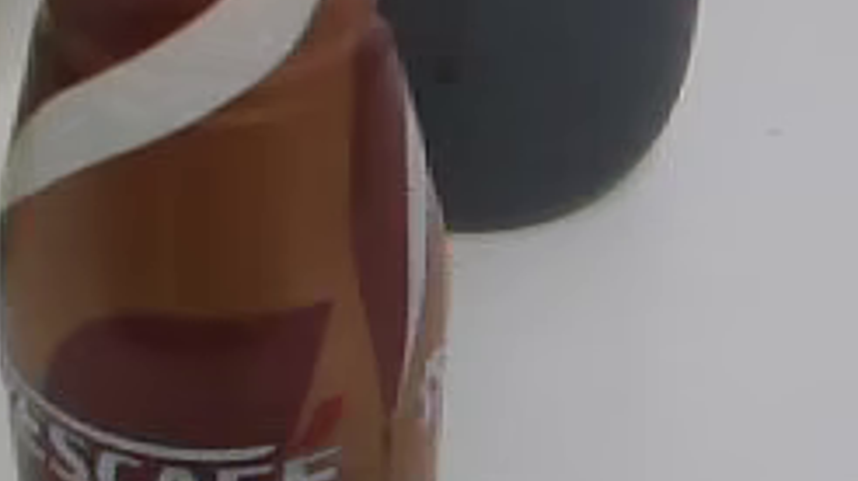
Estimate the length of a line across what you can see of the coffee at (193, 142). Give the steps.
True size ≈ 4.4 cm
Edge pixels: (12, 142), (420, 142)
Size in pixels = 420 − 12 = 408 px
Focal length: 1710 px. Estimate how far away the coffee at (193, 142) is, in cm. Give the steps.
Distance = focal length × true size / size in pixels = 1710 × 4.4 / 408 = 18.4 cm
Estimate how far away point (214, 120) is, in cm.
16.8
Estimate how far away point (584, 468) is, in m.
0.28
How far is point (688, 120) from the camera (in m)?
0.35
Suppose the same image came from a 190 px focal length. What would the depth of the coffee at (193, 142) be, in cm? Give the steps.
Distance = focal length × true size / size in pixels = 190 × 4.4 / 408 = 2.0 cm
